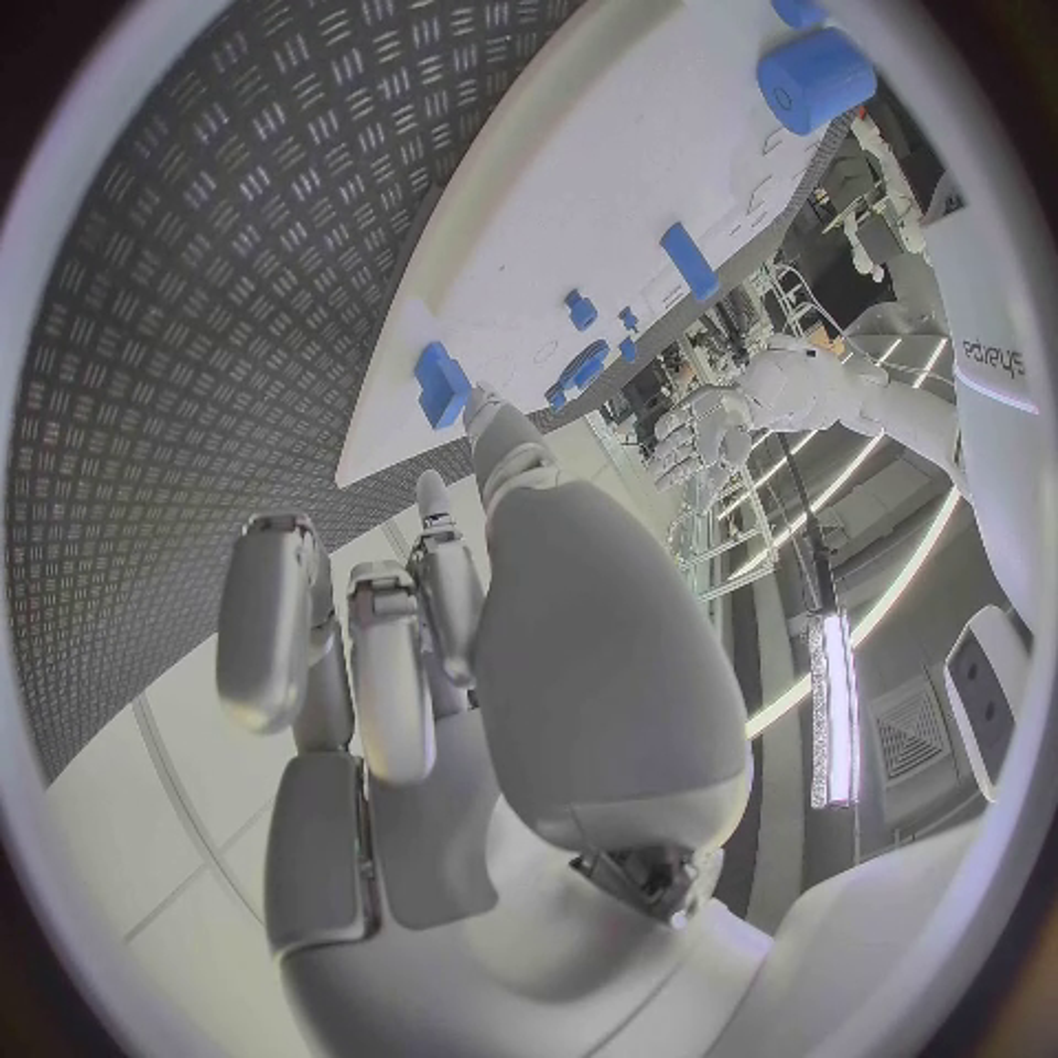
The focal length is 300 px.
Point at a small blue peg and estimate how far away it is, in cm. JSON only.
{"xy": [441, 386], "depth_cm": 11.8}
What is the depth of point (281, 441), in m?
0.105
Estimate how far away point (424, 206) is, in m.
0.067
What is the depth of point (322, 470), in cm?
14.9
